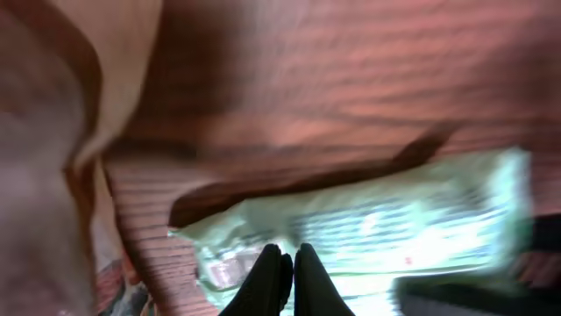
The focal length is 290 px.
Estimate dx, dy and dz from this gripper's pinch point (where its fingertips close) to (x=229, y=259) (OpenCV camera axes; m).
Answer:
(-0.021, 0.007, 0.021)

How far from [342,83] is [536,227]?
9.6 cm

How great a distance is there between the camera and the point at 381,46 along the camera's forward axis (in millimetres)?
99

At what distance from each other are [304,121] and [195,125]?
0.04m

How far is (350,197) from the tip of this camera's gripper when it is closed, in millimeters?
42

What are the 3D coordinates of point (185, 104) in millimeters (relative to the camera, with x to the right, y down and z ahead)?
(-31, -17, 92)

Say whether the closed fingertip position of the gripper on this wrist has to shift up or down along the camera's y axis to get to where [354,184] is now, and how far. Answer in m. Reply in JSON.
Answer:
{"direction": "up", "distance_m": 0.023}

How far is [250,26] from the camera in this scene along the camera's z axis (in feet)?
0.28

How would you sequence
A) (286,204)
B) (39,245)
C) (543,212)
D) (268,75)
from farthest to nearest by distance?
(543,212) → (286,204) → (268,75) → (39,245)

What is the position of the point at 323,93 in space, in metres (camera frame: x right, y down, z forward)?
(0.015, -0.023, 0.101)

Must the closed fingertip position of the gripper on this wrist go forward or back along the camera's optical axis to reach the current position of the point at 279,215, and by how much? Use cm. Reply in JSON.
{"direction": "forward", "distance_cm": 2.0}

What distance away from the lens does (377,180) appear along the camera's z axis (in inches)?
4.79

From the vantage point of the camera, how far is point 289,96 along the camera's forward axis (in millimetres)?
99

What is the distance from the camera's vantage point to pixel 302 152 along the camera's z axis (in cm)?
10.9

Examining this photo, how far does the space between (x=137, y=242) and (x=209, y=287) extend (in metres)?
0.04

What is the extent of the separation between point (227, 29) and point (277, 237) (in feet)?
0.26

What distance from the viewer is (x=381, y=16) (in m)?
0.10

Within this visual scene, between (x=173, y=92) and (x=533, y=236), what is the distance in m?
0.14

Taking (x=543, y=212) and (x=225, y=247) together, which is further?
(x=543, y=212)

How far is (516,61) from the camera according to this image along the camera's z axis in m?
0.12

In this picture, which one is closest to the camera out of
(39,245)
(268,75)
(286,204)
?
(39,245)

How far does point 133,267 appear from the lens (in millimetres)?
112

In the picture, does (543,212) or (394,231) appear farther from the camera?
(543,212)

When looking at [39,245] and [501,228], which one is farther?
[501,228]

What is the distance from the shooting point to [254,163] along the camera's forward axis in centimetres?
10.6

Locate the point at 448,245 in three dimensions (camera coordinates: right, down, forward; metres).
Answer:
(0.072, 0.038, 0.123)
